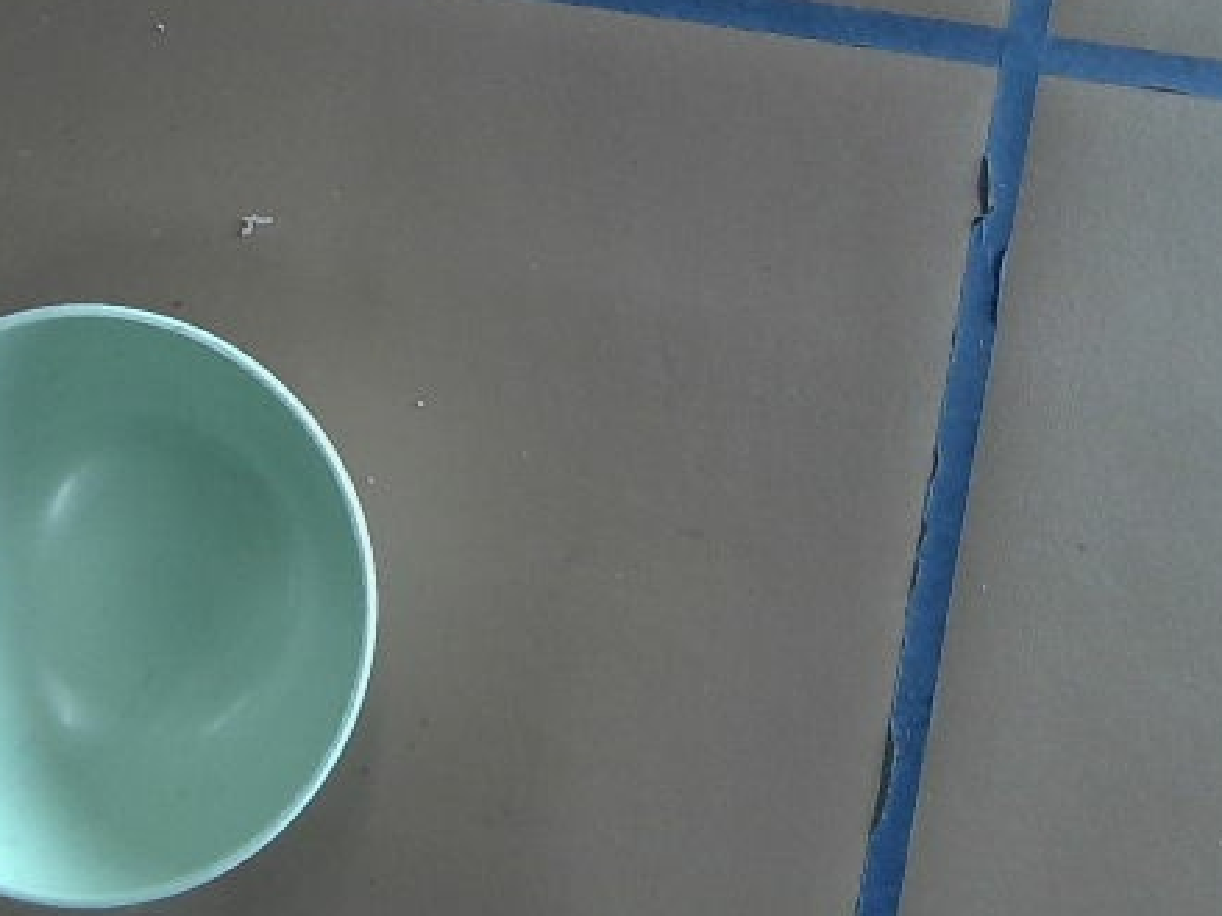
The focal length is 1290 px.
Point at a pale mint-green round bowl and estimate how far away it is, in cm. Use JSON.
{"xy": [87, 591], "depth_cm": 33.5}
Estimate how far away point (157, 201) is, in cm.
35.1
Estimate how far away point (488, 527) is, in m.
0.34
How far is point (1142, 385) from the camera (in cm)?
33.0
